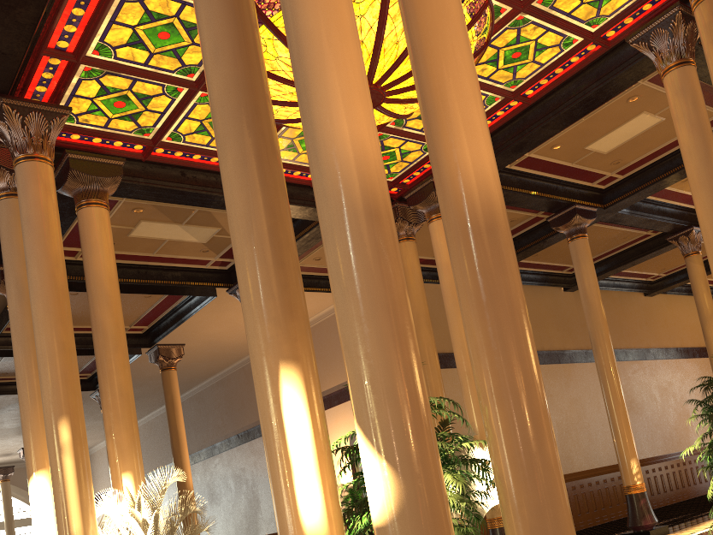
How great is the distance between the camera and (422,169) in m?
11.6

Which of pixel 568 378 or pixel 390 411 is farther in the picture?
pixel 568 378

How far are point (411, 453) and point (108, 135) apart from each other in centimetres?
723

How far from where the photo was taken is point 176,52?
318 inches

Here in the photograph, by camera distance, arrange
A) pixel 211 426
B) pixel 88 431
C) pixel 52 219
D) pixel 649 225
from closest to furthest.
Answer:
pixel 52 219, pixel 649 225, pixel 211 426, pixel 88 431

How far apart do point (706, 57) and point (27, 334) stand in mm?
7196

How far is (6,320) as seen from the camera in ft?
45.2

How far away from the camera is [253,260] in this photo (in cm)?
409

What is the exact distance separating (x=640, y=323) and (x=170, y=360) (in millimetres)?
12797

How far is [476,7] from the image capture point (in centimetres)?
793

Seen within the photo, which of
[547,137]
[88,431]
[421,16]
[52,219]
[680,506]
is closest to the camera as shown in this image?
[421,16]

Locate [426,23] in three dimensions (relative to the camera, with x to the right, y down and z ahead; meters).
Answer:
(0.37, -1.31, 4.35)

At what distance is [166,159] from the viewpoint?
994 cm

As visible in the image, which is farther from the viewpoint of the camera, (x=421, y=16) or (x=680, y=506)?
(x=680, y=506)

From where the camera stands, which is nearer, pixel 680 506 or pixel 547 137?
pixel 547 137

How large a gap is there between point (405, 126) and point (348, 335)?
7.29 m

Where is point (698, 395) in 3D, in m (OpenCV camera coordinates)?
(10.27, 3.72, 21.29)

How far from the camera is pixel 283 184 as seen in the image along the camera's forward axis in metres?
4.34

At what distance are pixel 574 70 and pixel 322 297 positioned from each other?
28.9 feet

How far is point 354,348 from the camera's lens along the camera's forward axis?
10.8ft

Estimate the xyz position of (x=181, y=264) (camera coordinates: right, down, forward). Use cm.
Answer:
(-304, -3, 1343)

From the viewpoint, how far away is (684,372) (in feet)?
69.5

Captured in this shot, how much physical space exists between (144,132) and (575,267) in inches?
300
